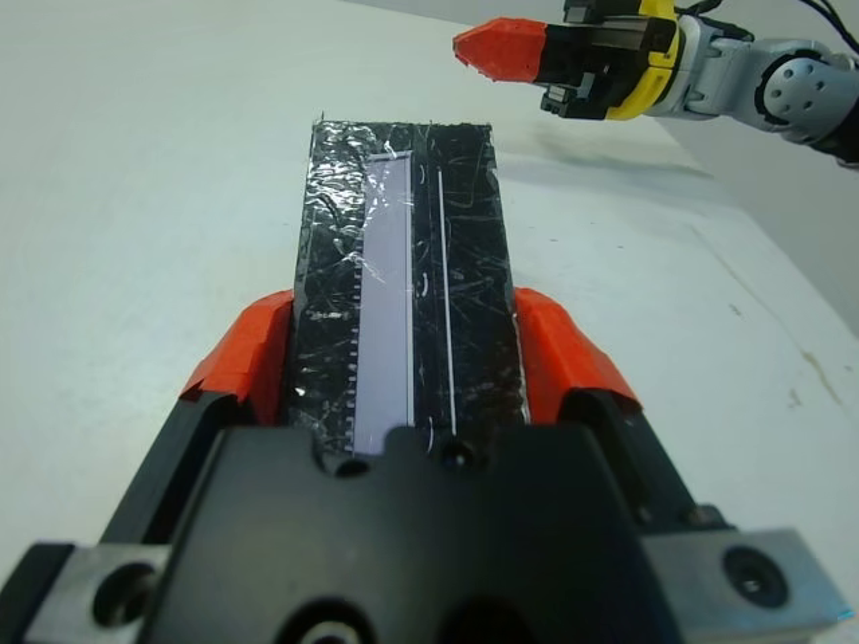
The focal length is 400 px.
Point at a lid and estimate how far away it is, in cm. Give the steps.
Position in the image: (404, 269)
Opposite edges: (295, 287), (513, 287)
Size in the image = 513 - 295 = 218 px
Physical size: about 6.2 cm
Distance = focal length * physical size / size in the image = 400 * 6.2 / 218 = 11.4 cm
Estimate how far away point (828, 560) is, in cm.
10.7
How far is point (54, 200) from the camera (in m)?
0.170
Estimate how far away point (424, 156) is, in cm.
13.8
